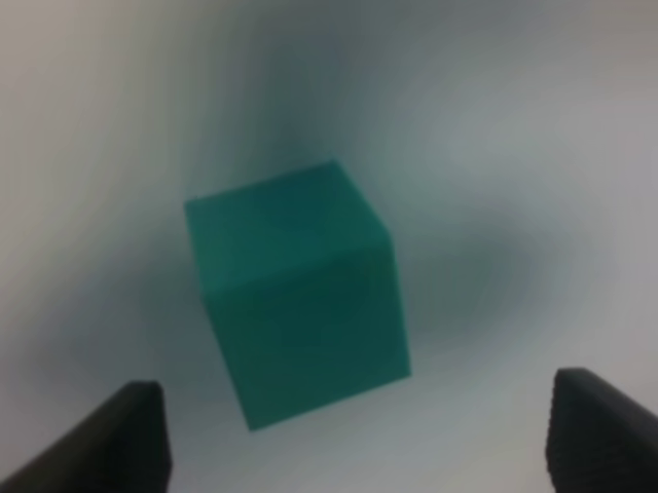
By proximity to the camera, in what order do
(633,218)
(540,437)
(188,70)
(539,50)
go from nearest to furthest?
1. (188,70)
2. (539,50)
3. (633,218)
4. (540,437)

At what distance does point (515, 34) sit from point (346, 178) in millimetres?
57

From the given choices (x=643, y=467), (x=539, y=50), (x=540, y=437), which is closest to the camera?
(x=643, y=467)

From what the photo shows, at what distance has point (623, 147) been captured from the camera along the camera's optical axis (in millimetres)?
192

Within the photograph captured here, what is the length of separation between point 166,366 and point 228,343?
51mm

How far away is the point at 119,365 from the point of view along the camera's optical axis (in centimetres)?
17.4

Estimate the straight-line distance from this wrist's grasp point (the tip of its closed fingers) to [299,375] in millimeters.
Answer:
29

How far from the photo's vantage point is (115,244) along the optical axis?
6.16 inches

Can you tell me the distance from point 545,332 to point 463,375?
33 millimetres

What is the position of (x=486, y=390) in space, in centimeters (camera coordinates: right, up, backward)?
(5.6, -5.1, -22.5)

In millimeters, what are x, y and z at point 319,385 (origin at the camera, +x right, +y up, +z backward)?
(-3, -33, -151)

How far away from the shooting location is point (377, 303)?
14.5cm

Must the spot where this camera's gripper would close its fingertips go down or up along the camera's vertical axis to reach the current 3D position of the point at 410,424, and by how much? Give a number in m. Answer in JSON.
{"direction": "down", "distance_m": 0.033}

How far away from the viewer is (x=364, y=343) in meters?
0.149

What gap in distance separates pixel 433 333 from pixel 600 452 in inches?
4.18

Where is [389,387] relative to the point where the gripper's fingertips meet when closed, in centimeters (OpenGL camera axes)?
(1.7, -1.7, -8.9)

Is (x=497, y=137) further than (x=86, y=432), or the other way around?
(x=497, y=137)

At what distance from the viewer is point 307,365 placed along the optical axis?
0.481ft

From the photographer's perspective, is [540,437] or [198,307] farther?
[540,437]

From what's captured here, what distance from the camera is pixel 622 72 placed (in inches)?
7.03

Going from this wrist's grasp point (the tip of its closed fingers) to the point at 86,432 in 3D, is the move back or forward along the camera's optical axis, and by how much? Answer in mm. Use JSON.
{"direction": "back", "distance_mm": 24}

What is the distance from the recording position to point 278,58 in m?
0.147

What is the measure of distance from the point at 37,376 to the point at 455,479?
15.7cm

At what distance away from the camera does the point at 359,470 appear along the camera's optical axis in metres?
0.224

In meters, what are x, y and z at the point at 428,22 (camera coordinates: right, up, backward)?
(0.024, 0.055, -0.154)

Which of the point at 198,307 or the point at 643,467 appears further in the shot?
the point at 198,307

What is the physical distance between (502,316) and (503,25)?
95 millimetres
